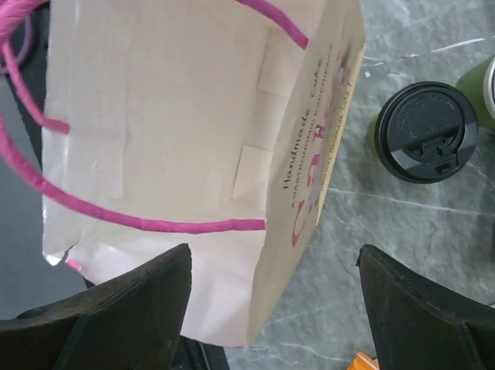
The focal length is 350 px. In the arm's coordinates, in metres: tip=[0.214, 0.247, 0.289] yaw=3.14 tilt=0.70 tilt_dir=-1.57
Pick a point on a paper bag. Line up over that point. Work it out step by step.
Paper bag: at (203, 117)
Where the gripper would land: (275, 243)
Offset right in the image: about -0.073 m
Offset up in the image: about 0.071 m
Image right, in the arm's axes = (cos(yaw), sin(yaw)) = (cos(3.14), sin(3.14)) = (-1.000, 0.002)
Image up, in the arm's axes = (-sin(yaw), cos(yaw)) = (-0.002, -1.000)
Move = offset right * image right + offset up * image up = -0.073 * (-1.000, 0.002) + 0.071 * (-0.002, -1.000) = (0.073, -0.071) m
Target = tip + move = (0.214, 0.247) + (0.073, -0.071) = (0.287, 0.176) m
Distance to move = sqrt(0.073^2 + (-0.071)^2) = 0.102 m
Lined up before the move (within 0.02 m)? 0.102 >= 0.02, so no
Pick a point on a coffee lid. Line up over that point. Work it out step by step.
Coffee lid: at (425, 136)
Where the gripper would land: (275, 243)
Offset right in the image: about 0.122 m
Offset up in the image: about 0.053 m
Image right, in the arm's axes = (cos(yaw), sin(yaw)) = (cos(3.14), sin(3.14)) = (-1.000, 0.002)
Image up, in the arm's axes = (-sin(yaw), cos(yaw)) = (-0.002, -1.000)
Move = offset right * image right + offset up * image up = 0.122 * (-1.000, 0.002) + 0.053 * (-0.002, -1.000) = (-0.122, -0.053) m
Target = tip + move = (0.214, 0.247) + (-0.122, -0.053) = (0.092, 0.194) m
Distance to move = sqrt((-0.122)^2 + (-0.053)^2) = 0.133 m
Lined up before the move (within 0.02 m)? 0.133 >= 0.02, so no
